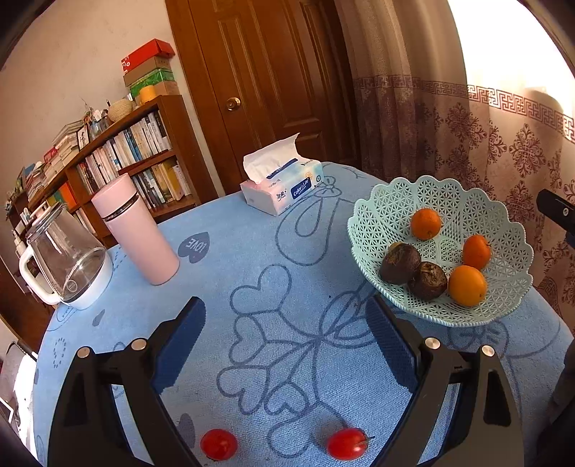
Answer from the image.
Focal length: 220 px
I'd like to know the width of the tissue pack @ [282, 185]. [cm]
I'd say 13.0 centimetres.

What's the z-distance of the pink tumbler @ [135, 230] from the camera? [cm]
24.2 centimetres, roughly.

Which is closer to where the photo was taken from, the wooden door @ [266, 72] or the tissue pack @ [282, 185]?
The tissue pack is closer.

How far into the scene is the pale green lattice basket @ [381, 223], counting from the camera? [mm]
Roughly 254 millimetres.

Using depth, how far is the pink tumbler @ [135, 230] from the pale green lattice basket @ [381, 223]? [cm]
Around 31.5 centimetres.

